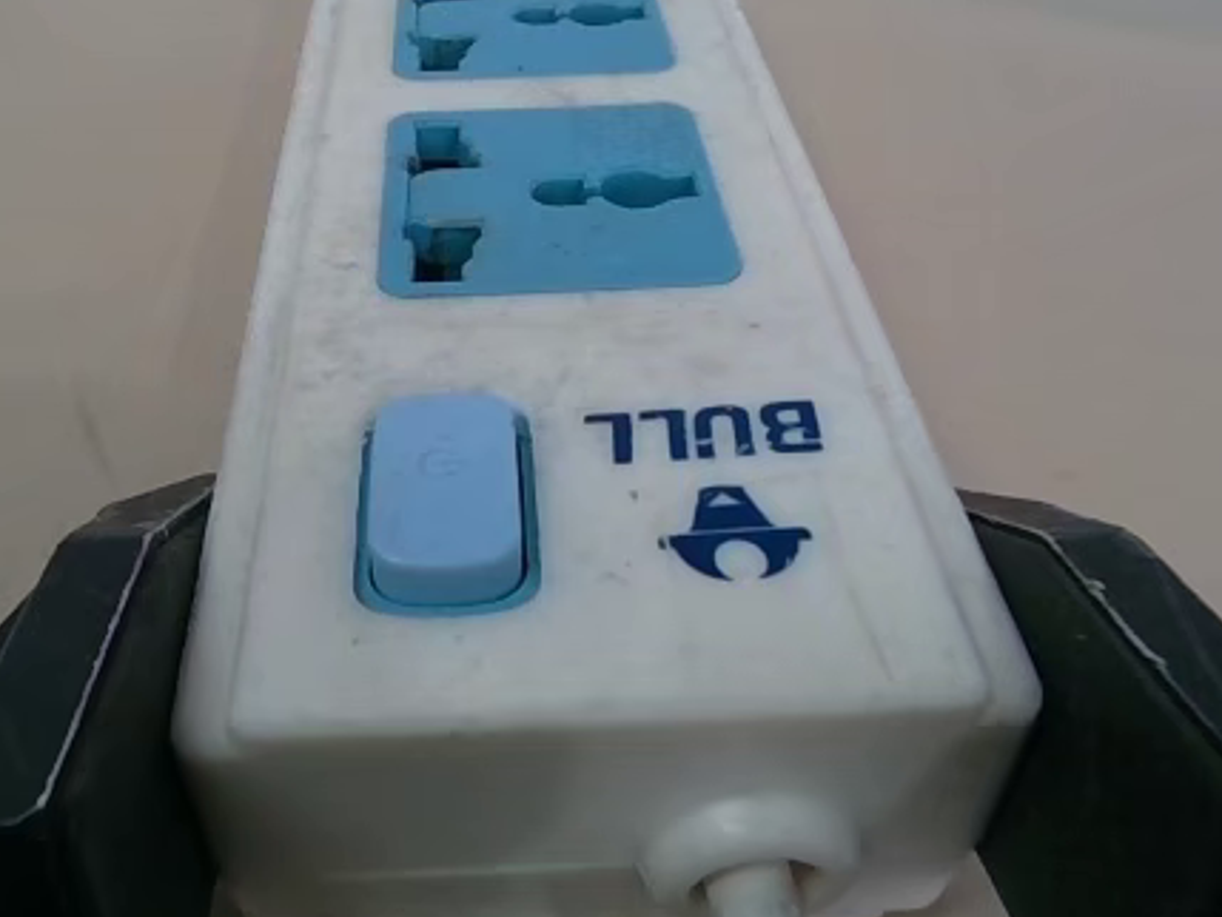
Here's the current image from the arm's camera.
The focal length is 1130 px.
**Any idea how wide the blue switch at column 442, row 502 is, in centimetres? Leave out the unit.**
1.1

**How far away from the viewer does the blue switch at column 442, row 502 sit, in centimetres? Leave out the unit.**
7.5

